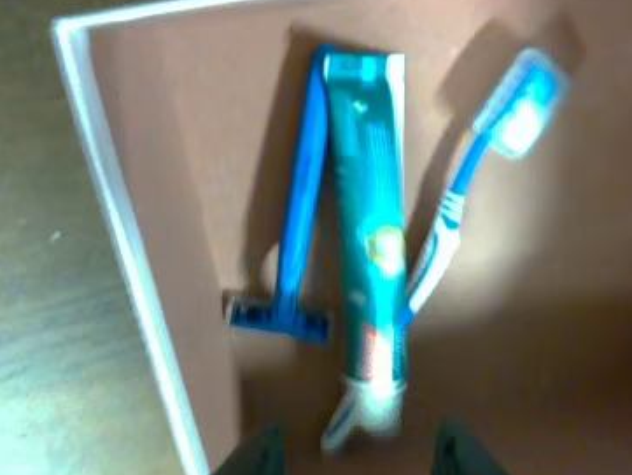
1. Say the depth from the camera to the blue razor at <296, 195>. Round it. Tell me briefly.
About 0.22m.
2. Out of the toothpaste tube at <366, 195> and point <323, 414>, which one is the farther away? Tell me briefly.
Point <323, 414> is further away.
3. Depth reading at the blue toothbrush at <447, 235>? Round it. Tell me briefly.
The blue toothbrush at <447, 235> sits about 0.23m away.
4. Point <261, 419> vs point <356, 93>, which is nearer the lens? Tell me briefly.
Looks like point <356, 93>.
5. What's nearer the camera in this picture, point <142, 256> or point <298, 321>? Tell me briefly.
That would be point <142, 256>.
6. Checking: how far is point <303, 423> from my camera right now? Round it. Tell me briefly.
About 0.26m.
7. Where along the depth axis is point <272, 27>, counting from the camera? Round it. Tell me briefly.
0.21m from the camera.
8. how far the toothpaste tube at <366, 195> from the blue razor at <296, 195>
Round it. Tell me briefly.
0.03m or so.
